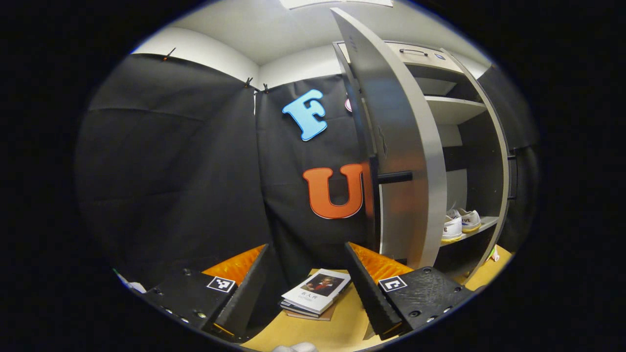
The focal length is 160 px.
The distance between the camera and the spot at (241,122) comes out to 816mm.
The distance between the camera and the spot at (338,81) comes out to 856mm.
In this image, the depth of the spot at (250,83) is roughly 897mm.
The estimated depth of the spot at (320,143) from the camera is 912mm.
The distance from the camera to the spot at (283,248) is 922mm.
Measured point to point, the spot at (283,248) and the spot at (285,246) are 25mm apart.
The camera depth at the spot at (285,246) is 920mm.
